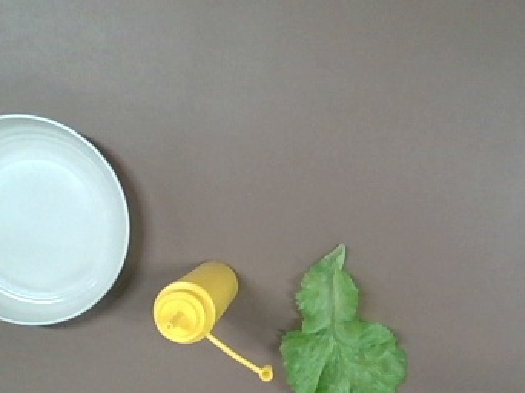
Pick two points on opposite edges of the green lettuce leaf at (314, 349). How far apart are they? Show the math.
Physical span ≈ 8.9 cm
Endpoints: (286, 366), (366, 321)
Span in pixels = sqrt((366 - 286)^2 + (366 - 321)^2) = 92 px
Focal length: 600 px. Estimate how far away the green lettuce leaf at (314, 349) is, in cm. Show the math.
Distance from the camera = focal length * physical span / span in pixels = 600 * 8.9 / 92 = 58.0 cm
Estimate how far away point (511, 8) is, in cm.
53.2
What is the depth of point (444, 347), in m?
0.588
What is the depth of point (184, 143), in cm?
56.3
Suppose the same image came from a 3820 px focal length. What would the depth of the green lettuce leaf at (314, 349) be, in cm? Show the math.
Distance from the camera = focal length * physical span / span in pixels = 3820 * 8.9 / 92 = 369.5 cm
